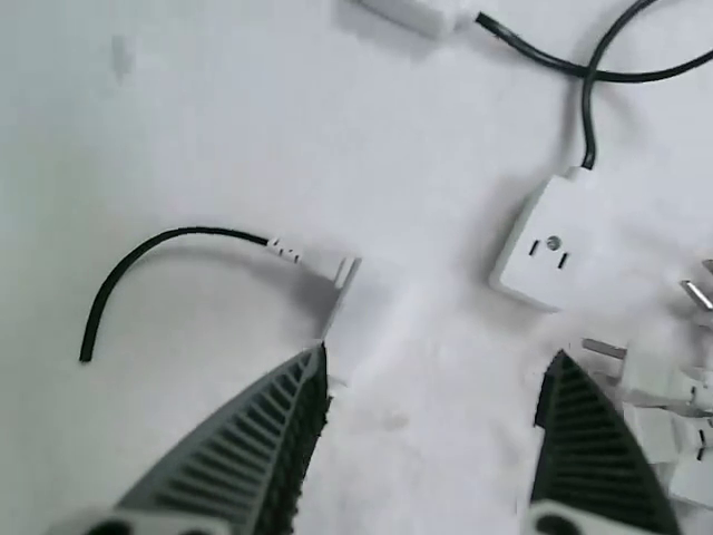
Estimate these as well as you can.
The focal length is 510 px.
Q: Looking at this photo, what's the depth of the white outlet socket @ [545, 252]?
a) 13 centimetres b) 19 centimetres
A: b)
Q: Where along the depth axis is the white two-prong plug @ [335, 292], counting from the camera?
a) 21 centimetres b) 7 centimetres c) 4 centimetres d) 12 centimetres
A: a)
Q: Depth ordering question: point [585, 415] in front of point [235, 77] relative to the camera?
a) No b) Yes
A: b)
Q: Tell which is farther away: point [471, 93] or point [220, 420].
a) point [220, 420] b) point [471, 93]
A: b)
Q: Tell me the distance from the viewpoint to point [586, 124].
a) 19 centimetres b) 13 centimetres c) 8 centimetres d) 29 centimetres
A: a)
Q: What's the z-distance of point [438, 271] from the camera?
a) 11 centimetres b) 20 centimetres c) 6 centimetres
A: b)
